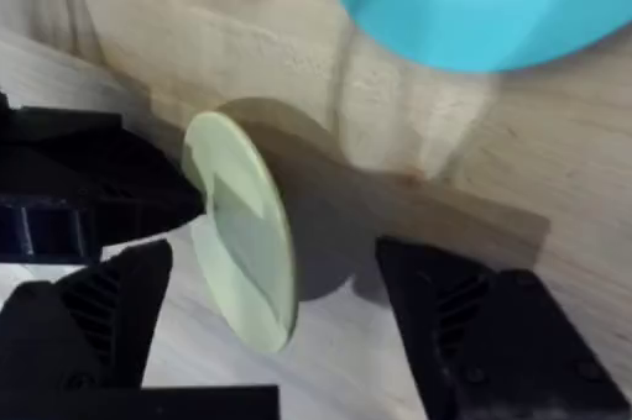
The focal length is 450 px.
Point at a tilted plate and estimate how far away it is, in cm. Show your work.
Pixel: (240, 235)
Edge pixels: (210, 112), (270, 351)
Span in the image = sqrt((270 - 210)^2 + (351 - 112)^2) = 246 px
Actual span: about 10.8 cm
Depth = focal length * actual span / span in the image = 450 * 10.8 / 246 = 19.8 cm
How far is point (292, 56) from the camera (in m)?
0.188
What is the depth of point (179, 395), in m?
0.100
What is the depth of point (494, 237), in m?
0.177
